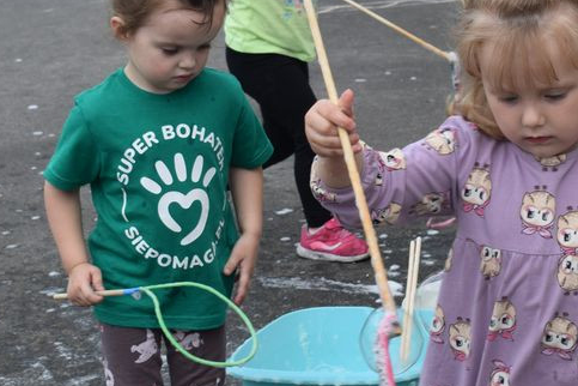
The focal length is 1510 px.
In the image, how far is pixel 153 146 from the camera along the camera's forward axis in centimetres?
327

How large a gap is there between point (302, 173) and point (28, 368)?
1.22m

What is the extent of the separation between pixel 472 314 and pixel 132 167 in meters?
1.00

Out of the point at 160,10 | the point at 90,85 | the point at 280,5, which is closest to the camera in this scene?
the point at 160,10

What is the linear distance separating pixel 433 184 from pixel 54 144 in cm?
415

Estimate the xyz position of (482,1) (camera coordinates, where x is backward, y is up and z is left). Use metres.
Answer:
(-2.52, 0.32, -0.32)

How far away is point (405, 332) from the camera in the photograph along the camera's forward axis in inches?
114

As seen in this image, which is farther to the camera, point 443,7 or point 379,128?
point 443,7

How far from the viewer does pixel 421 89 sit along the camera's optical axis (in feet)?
22.8

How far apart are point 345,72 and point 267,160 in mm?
3899

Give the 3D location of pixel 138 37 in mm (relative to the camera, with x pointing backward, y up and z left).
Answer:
(-3252, 332, 322)

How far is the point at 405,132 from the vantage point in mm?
6329

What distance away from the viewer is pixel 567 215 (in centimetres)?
249

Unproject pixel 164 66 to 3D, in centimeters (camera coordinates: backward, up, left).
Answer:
(-322, 27, 26)

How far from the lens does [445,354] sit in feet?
8.56

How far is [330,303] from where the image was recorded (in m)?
4.69

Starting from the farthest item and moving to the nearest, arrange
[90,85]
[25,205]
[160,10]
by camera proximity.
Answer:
1. [90,85]
2. [25,205]
3. [160,10]

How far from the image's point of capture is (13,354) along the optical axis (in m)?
4.48

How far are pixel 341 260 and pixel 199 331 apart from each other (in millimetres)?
1708

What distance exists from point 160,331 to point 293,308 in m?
1.31

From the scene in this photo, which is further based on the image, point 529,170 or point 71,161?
point 71,161

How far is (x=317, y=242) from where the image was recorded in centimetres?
507

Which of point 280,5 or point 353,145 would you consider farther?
point 280,5
